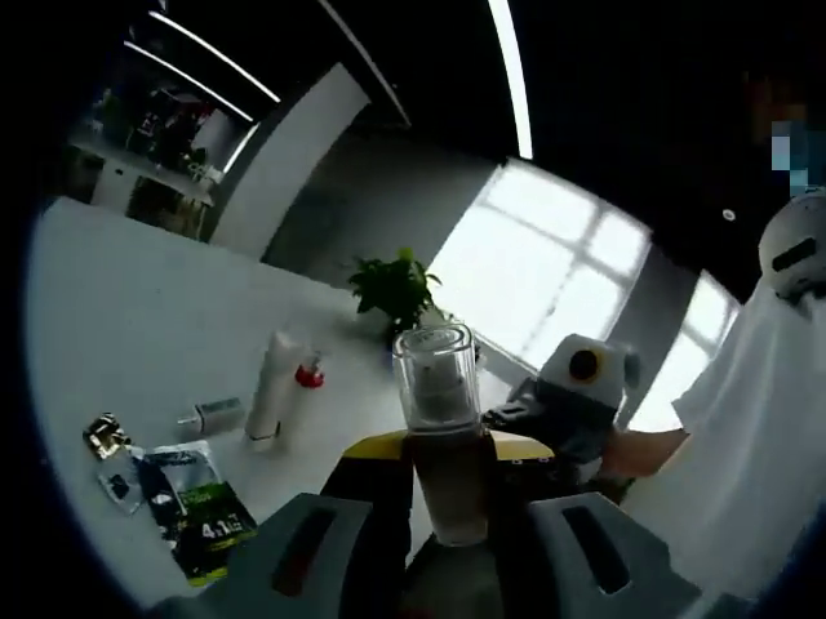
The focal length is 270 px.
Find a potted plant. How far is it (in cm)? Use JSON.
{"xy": [395, 286], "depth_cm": 102.8}
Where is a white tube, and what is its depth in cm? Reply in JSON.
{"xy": [272, 384], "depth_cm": 25.6}
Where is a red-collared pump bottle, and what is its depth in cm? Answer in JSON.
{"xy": [309, 374], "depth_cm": 30.9}
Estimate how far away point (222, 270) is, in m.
0.69
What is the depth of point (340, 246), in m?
2.85
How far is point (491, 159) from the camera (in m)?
2.51
